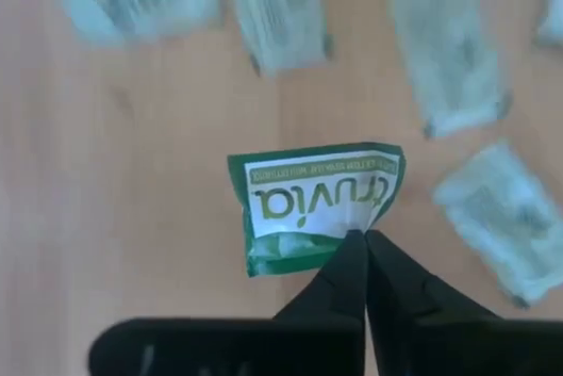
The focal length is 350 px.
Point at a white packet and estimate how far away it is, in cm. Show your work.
Location: (287, 42)
Endpoints: (245, 40), (323, 20)
Size in the image = √((323 − 245)² + (40 − 20)²) = 81 px
Real size ≈ 3.1 cm
Distance = focal length × real size ÷ size in the image = 350 × 3.1 ÷ 81 = 13.4 cm
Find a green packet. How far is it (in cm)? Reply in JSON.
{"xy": [316, 192], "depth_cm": 11.8}
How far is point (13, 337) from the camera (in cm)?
14.5
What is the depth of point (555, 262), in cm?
13.8
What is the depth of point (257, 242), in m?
0.12
